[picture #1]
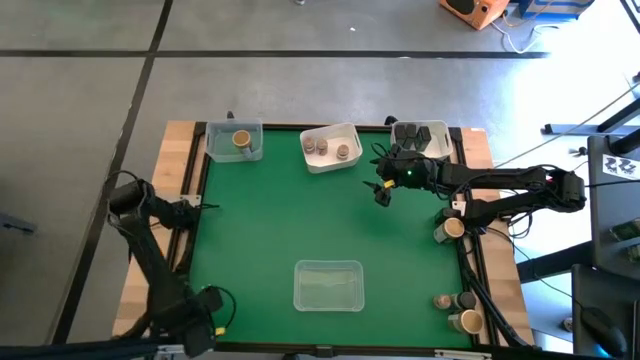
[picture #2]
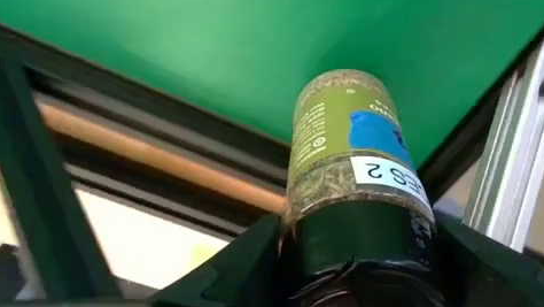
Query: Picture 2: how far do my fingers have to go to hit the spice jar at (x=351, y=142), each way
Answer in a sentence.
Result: Travel 0.1 cm to the right, 2.6 cm up and 0.9 cm forward.
